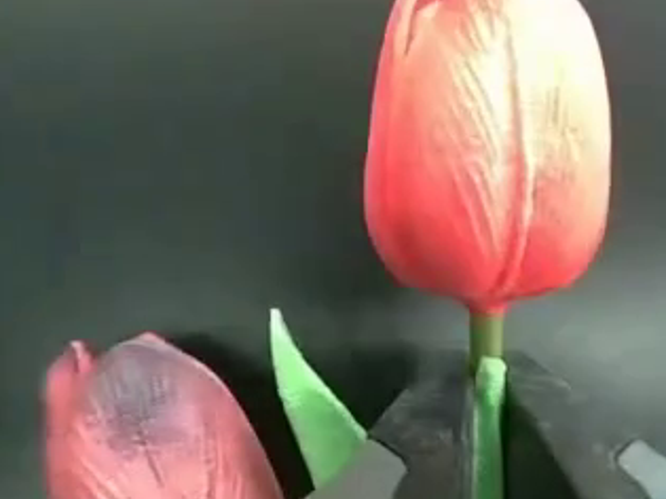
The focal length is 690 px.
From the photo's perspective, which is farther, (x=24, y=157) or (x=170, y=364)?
(x=24, y=157)

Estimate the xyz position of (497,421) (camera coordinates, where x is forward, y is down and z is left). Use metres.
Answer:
(0.088, 0.023, -0.022)

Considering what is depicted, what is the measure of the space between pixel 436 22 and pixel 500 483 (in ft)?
0.203

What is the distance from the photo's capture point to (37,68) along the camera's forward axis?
0.471ft

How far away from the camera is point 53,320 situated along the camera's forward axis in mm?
138

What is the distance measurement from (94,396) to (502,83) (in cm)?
7.7

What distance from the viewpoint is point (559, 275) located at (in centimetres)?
9.1

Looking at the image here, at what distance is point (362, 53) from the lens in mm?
142

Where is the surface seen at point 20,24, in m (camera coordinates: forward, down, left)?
(0.144, -0.044, 0.061)

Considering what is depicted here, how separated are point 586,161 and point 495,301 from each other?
22 mm

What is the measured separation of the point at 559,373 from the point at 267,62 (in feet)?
0.284

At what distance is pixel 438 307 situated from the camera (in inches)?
5.31

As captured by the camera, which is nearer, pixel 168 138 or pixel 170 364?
pixel 170 364

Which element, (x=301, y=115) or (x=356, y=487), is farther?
(x=301, y=115)

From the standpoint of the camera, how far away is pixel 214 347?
13.7 centimetres

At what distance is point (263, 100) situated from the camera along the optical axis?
14.2 cm

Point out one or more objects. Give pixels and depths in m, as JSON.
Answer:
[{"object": "bright red tulip", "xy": [487, 123], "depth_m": 0.085}]

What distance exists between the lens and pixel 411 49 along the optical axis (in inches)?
3.60
